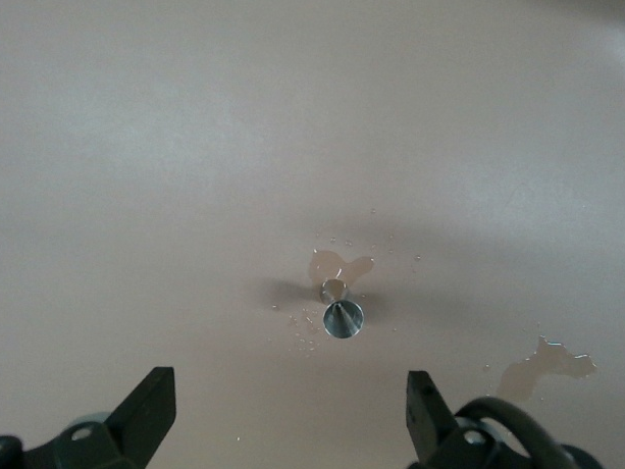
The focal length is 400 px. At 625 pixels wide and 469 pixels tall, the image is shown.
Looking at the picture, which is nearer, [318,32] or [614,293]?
[318,32]

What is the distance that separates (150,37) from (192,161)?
0.167 meters

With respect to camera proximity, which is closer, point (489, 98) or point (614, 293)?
point (489, 98)

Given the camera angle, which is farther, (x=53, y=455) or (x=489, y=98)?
(x=489, y=98)

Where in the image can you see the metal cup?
(344, 316)

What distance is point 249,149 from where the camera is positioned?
1.786 feet

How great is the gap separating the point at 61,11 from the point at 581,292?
0.828m

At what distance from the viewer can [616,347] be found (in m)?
0.609

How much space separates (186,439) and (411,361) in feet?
1.200

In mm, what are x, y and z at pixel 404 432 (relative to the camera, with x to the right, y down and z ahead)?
(145, 313, 612)

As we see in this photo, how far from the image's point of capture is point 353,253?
571 mm

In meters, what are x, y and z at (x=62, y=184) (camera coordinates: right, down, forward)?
(-0.341, -0.069, 0.540)

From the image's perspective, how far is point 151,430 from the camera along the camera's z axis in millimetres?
131

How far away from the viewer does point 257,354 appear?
0.585m

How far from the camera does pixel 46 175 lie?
53.8 centimetres

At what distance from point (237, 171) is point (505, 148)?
1.248ft

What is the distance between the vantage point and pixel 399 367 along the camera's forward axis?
0.598 meters

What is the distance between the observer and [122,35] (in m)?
0.518
